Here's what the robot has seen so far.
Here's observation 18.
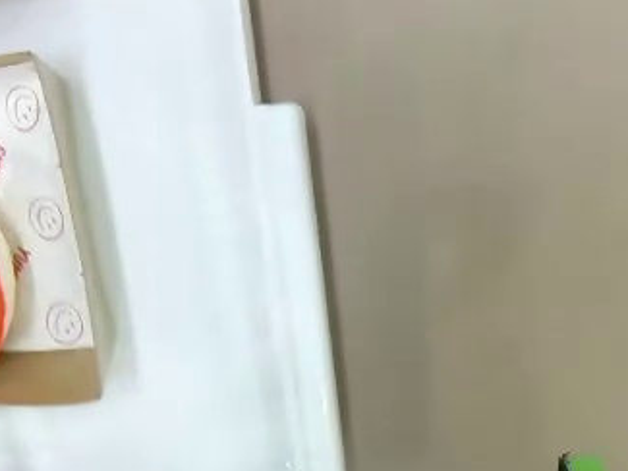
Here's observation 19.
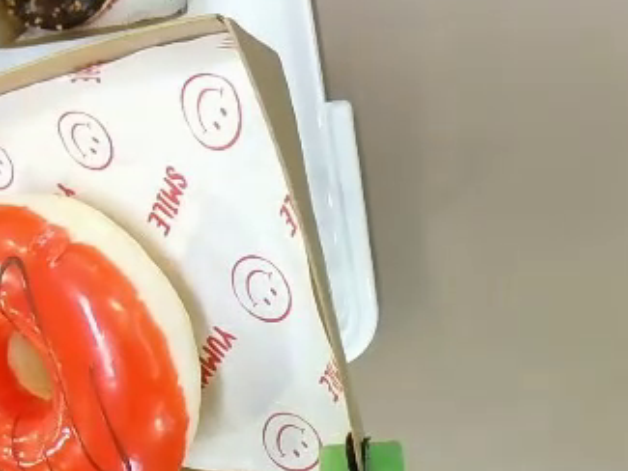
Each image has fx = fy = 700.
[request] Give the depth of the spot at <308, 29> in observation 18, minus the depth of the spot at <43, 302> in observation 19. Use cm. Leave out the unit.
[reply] 9.1
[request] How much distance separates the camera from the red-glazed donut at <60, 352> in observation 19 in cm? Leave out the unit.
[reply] 15.2
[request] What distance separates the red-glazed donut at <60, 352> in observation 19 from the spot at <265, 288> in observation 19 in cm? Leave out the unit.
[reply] 5.0
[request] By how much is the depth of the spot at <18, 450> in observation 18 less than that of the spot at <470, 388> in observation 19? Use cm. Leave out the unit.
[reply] 19.9
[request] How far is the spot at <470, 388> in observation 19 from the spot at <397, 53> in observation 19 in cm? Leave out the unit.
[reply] 24.1
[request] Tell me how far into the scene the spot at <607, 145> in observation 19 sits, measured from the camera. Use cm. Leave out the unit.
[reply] 40.5
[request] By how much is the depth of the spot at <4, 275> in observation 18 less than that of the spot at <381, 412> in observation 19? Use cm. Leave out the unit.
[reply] 24.8
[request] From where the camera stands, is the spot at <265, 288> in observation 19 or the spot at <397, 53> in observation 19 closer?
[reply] spot at <265, 288> in observation 19
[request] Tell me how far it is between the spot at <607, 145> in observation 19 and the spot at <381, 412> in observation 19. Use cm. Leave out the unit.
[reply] 25.0
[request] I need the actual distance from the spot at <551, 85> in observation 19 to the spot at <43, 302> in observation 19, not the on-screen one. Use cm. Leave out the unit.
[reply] 33.8
